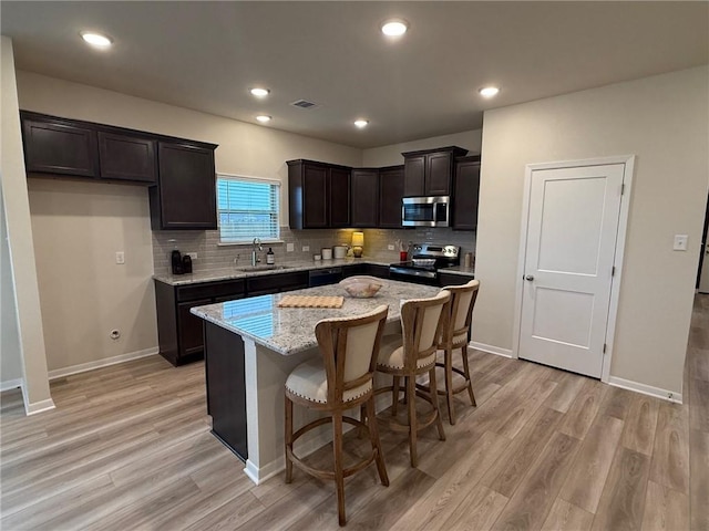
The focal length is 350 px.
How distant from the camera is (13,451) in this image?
2.29m

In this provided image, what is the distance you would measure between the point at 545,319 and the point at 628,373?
81 centimetres

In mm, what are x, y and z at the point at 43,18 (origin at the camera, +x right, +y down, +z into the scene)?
(-1925, -1534, 2197)

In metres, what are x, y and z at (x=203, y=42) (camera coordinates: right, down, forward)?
(-1.05, -1.55, 2.47)

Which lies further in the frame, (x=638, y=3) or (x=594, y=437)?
(x=594, y=437)

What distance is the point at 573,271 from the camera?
346 centimetres

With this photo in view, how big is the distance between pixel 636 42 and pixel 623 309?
215 centimetres

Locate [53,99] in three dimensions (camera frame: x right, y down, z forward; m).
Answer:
(-2.67, -1.48, 3.14)

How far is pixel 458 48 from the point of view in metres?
2.51

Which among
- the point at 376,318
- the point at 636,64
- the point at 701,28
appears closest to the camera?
the point at 376,318

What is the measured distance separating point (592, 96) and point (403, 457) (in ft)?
11.4

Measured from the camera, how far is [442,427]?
2.48 m

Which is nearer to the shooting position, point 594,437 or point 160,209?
point 594,437

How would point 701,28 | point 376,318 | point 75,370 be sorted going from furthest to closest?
point 75,370
point 701,28
point 376,318

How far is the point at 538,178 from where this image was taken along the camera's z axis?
3574 millimetres

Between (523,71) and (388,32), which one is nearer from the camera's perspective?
(388,32)

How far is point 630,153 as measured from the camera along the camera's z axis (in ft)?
10.1

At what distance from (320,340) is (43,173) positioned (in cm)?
298

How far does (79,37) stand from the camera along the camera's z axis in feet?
7.95

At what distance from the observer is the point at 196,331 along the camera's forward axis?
146 inches

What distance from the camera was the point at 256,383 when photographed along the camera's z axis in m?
1.99

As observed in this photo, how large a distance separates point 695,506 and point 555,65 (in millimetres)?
2982

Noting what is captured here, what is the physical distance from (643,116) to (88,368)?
5.62m
